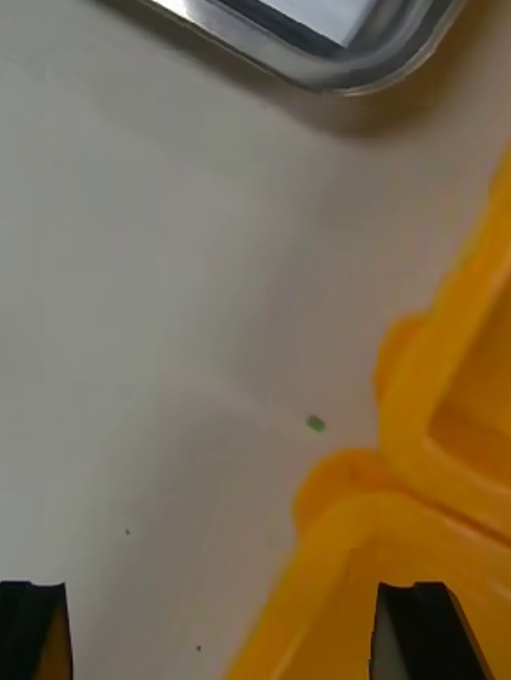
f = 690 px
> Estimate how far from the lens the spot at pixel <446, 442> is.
22.9 cm
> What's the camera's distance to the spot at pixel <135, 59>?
26.3 cm
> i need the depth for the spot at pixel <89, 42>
26.2 cm
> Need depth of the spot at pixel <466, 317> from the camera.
20.9 cm
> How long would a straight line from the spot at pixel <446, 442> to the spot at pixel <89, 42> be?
20.2 cm
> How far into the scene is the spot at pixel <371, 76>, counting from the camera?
25.5 cm
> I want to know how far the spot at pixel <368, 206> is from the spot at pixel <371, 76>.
5.0 cm
